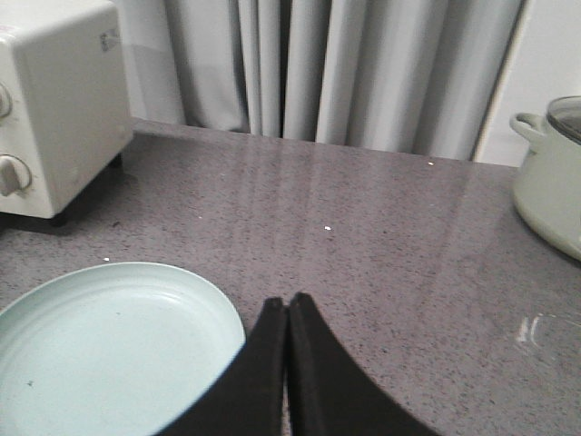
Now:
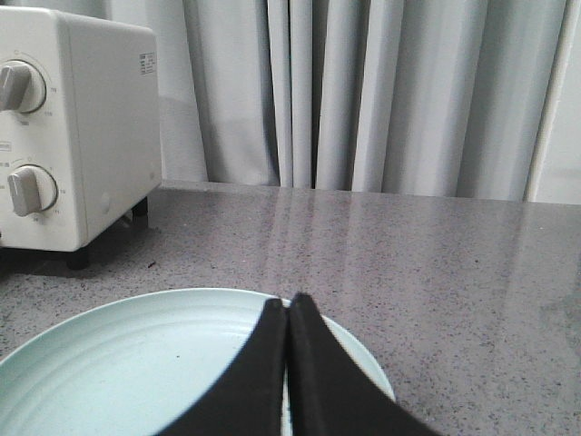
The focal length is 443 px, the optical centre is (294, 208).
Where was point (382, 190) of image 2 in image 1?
[346, 138]
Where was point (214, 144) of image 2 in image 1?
[190, 87]
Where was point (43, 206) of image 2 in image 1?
[21, 186]
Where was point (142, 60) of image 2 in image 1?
[103, 39]
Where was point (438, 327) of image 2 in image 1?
[322, 295]
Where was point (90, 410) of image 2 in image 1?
[53, 352]
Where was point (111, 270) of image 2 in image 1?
[82, 228]
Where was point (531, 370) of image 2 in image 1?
[373, 336]
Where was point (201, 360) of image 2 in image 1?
[135, 317]
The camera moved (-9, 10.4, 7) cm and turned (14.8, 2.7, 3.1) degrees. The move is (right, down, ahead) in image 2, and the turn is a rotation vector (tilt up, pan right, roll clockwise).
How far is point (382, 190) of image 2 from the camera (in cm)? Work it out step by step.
In image 1: (346, 138)
Lens distortion: small
With the camera's turn undone = (346, 138) rotated by (-14.8, -2.7, -3.1) degrees = (324, 251)
Parallax in y = 251 - 190 = 61 px
Pixels from centre = 251 - 208 = 43 px
Depth = (focal length * move down - pixels from centre * move ahead) / parallax = (443 * 10.4 - 43 * 7) / 61 = (4607.2 - 301) / 61 = 4306.2 / 61 = 70.6 cm
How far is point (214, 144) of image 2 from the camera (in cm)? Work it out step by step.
In image 1: (190, 87)
Lens distortion: small
With the camera's turn undone = (190, 87) rotated by (-14.8, -2.7, -3.1) degrees = (168, 210)
Parallax in y = 210 - 144 = 66 px
Pixels from centre = 210 - 208 = 2 px
Depth = (focal length * move down - pixels from centre * move ahead) / parallax = (443 * 10.4 - 2 * 7) / 66 = (4607.2 - 14) / 66 = 4593.2 / 66 = 69.6 cm
